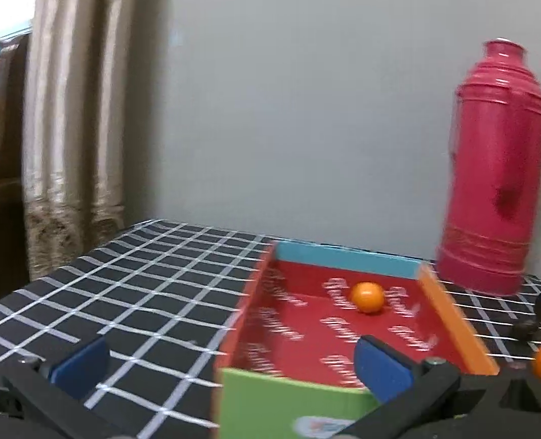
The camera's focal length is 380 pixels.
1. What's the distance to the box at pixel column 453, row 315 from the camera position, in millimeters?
Approximately 269mm.
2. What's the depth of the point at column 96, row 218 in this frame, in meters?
Roughly 0.621m.
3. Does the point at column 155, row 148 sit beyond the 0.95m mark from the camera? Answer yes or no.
No.
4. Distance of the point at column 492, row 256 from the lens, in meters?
0.448m from the camera.
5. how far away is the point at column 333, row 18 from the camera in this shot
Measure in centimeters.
About 57.8cm.
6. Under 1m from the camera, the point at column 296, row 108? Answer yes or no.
Yes.
